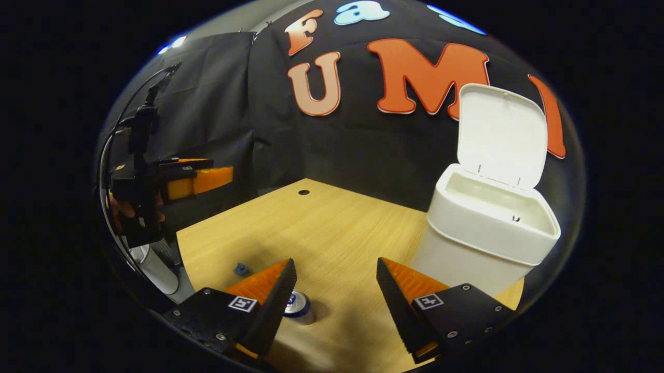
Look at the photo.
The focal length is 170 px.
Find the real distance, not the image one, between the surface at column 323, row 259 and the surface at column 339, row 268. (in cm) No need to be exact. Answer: 5 cm
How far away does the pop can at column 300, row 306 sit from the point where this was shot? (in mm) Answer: 173 mm
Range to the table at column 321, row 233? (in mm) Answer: 455 mm
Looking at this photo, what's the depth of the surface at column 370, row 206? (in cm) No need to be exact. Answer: 59 cm
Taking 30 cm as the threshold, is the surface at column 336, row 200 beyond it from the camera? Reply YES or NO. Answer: YES
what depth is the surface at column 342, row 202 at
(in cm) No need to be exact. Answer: 62 cm
